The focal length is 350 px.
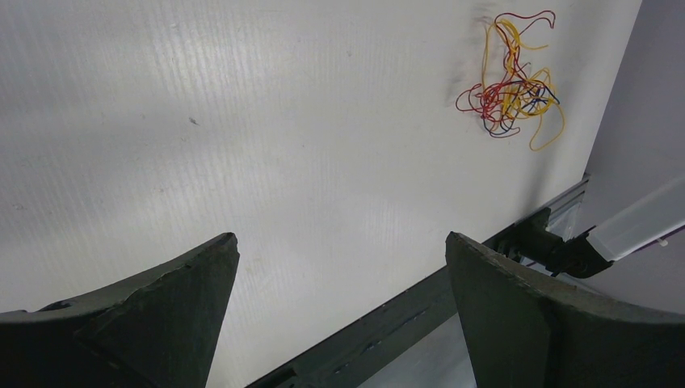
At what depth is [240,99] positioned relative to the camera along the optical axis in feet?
0.80

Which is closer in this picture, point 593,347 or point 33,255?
point 593,347

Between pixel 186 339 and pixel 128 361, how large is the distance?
2.7 centimetres

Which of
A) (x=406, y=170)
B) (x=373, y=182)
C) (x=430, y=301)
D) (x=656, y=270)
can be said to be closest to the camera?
(x=373, y=182)

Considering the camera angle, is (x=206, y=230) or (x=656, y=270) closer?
(x=206, y=230)

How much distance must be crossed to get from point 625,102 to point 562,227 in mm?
311

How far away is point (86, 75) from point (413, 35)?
25.9cm

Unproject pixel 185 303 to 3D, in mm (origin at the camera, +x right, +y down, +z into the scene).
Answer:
(-46, 31, 98)

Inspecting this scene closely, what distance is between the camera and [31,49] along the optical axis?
0.17 metres

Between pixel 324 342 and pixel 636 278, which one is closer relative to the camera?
pixel 324 342

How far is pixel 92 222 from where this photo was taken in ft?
0.71

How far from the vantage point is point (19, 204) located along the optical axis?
19.0 cm

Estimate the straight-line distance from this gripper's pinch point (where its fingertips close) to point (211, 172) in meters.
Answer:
0.14

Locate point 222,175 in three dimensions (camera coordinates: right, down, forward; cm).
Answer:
(-9.3, -1.5, 25.7)

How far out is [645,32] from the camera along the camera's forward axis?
0.67 m

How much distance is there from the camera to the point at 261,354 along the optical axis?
1.170 ft

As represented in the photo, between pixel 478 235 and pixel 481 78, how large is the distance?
25.9 centimetres

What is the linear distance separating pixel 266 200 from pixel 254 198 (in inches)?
0.45

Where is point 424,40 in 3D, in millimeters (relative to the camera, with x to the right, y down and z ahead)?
(74, -150, 334)

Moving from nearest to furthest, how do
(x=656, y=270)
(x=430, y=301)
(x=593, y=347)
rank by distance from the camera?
(x=593, y=347) → (x=430, y=301) → (x=656, y=270)

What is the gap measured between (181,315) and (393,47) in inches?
11.37

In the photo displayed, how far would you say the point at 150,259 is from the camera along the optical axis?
0.809 ft

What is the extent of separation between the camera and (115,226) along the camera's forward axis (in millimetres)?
224

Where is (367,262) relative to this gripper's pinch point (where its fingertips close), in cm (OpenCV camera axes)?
(2.4, 6.0, 25.7)

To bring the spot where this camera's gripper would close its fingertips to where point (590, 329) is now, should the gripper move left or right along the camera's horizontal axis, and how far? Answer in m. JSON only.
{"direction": "right", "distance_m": 0.045}

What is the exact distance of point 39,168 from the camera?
189mm

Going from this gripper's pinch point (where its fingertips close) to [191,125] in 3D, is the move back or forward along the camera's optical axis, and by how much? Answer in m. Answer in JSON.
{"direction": "forward", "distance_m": 0.081}
